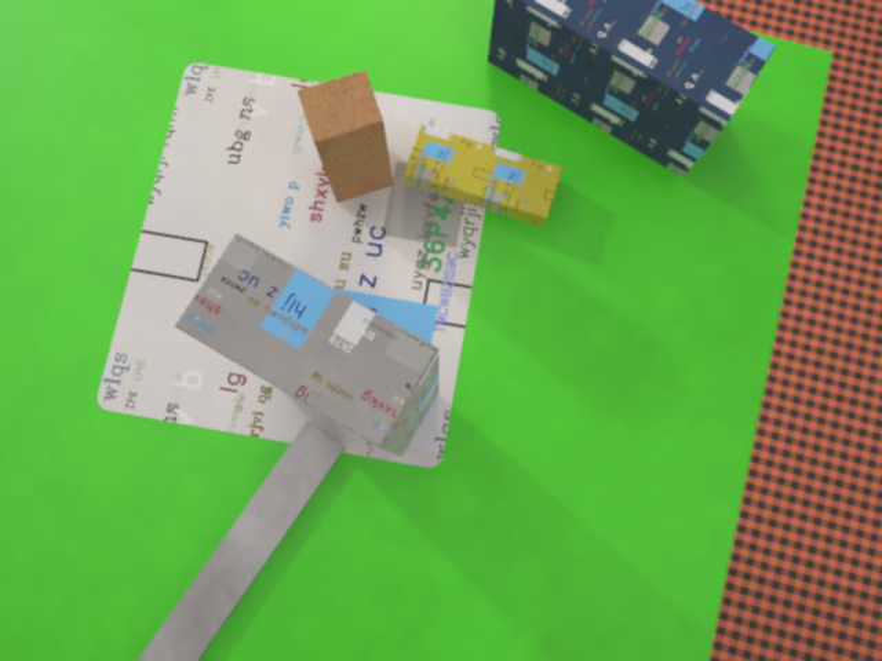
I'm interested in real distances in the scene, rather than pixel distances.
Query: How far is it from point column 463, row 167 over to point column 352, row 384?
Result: 264 millimeters
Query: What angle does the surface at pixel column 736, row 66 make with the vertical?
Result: 90°
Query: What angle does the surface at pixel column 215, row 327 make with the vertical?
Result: 90°
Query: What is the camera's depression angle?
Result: 79°
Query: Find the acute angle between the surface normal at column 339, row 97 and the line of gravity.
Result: 0°
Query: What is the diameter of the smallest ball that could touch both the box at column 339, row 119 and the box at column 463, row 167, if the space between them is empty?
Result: 9 millimeters
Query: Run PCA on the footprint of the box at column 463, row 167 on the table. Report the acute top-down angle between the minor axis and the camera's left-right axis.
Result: 73°
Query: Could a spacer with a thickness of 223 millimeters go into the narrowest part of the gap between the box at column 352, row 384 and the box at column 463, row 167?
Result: no
